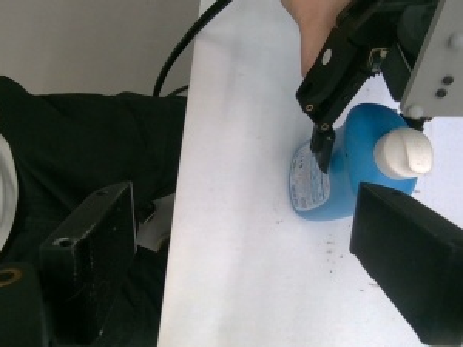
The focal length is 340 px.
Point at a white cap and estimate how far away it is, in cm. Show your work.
Pixel: (402, 150)
Edge pixels: (397, 130), (409, 178)
Size in pixels = sqrt((409 - 397)^2 + (178 - 130)^2) = 49 px
Physical size ≈ 3.1 cm
Distance = focal length * physical size / size in pixels = 340 * 3.1 / 49 = 21.5 cm
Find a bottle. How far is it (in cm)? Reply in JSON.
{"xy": [381, 154], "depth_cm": 21.5}
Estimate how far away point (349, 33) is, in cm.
20.2
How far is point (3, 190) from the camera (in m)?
0.446
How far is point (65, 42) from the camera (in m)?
1.110
